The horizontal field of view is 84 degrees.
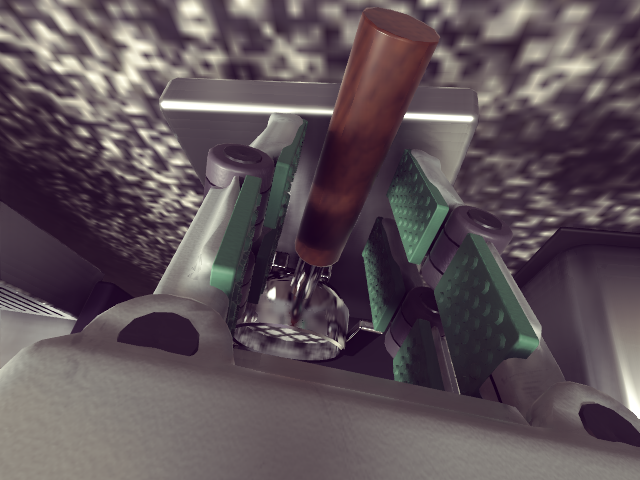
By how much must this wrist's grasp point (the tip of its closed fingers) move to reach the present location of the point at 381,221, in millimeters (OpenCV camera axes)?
(18, 1, 16)

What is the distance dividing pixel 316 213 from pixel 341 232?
13mm

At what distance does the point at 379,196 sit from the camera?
16.3 cm

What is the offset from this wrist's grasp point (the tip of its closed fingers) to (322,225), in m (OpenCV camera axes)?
(-0.006, 0.003, 0.008)

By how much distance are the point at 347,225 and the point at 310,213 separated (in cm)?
1.5

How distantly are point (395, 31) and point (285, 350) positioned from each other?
7.66 inches

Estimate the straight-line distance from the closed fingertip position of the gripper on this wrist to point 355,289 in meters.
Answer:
0.142

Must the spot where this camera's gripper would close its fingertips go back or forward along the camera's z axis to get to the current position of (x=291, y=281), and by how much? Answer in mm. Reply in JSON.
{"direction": "forward", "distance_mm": 60}

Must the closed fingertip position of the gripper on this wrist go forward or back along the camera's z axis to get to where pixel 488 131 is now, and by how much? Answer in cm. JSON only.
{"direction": "forward", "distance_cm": 3.0}

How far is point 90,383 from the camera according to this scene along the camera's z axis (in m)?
0.031

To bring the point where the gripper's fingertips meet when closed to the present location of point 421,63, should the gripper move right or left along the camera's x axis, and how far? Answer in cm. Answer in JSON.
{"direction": "right", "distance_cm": 2.0}

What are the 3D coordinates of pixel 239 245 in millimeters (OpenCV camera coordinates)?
(-13, 1, 58)

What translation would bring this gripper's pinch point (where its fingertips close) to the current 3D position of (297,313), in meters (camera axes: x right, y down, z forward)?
(-0.018, 0.046, 0.051)

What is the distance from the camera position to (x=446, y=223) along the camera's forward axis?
0.313ft

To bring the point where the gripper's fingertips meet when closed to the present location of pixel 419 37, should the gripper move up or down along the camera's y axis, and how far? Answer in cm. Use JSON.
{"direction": "up", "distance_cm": 4.2}

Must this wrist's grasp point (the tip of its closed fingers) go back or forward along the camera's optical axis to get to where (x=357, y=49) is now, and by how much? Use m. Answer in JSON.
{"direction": "back", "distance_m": 0.034}

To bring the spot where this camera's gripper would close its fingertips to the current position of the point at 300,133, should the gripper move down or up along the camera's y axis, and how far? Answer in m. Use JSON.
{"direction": "up", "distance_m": 0.025}

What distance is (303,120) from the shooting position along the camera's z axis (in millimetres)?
126

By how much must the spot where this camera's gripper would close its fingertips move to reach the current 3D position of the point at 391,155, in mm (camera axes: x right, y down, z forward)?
(21, -24, 11)

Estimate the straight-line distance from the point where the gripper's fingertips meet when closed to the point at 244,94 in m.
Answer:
0.057
